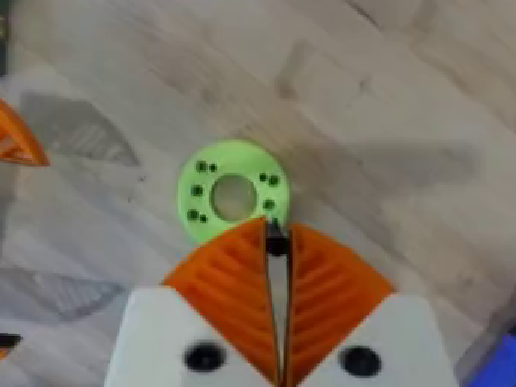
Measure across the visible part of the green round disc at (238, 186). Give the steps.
Real span ≈ 8.7 cm
Opposite edges: (176, 200), (285, 176)
Span in the image = √((285 - 176)² + (200 - 176)²) = 112 px
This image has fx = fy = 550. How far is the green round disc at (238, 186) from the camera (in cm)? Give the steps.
Distance from the camera = focal length · real span / span in the image = 550 · 8.7 / 112 = 42.7 cm
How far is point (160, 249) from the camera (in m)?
0.46
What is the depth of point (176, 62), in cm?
43.1
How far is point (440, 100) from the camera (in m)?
0.44
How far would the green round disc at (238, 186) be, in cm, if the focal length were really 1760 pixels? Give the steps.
Distance from the camera = focal length · real span / span in the image = 1760 · 8.7 / 112 = 136.7 cm
